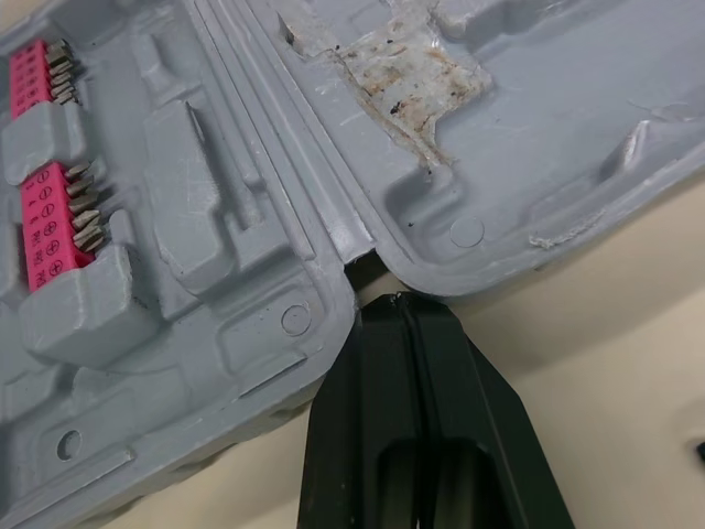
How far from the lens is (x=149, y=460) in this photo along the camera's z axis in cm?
8.4

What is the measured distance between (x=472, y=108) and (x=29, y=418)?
142 mm

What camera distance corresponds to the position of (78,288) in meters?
0.11

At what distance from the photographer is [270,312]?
0.11 meters

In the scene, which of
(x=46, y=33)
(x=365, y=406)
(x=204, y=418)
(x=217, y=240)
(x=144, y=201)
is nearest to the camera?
(x=365, y=406)

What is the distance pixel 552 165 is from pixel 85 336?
4.73 inches

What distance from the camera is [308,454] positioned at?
0.06 meters

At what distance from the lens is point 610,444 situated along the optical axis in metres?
0.08

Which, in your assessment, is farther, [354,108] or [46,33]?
[46,33]

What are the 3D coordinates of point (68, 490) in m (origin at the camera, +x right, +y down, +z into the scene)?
(-0.056, 0.045, 0.085)

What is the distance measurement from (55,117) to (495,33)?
14.8 cm

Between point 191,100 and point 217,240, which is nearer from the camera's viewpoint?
point 217,240

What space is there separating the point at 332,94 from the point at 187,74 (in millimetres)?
66

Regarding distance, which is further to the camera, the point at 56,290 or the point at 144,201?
the point at 144,201

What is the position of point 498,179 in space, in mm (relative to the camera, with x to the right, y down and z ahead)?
(35, -21, 102)

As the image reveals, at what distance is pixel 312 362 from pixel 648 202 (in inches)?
2.67

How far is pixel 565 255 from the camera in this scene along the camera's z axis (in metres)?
0.08

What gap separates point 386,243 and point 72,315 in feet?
0.27

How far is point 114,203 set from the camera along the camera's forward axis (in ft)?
0.46

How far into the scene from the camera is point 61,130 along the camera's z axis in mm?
149

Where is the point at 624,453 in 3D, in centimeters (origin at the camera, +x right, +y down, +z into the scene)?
(4.8, 3.3, 7.4)

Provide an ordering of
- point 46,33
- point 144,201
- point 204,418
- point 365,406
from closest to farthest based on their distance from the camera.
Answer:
point 365,406
point 204,418
point 144,201
point 46,33

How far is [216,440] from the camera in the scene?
84 millimetres
